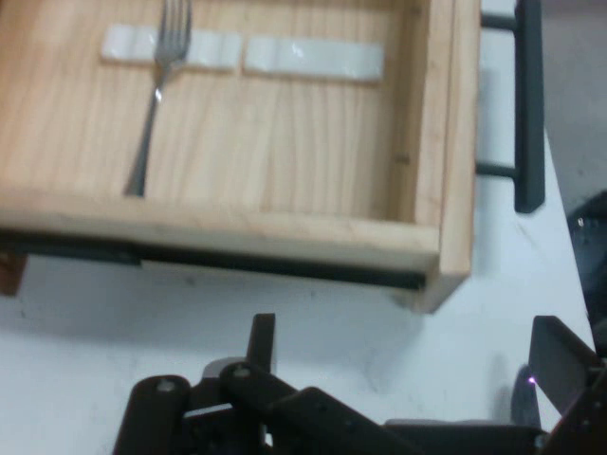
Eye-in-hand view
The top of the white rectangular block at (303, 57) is 1.9 cm above the work surface.
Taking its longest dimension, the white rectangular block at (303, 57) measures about 11.1 cm.
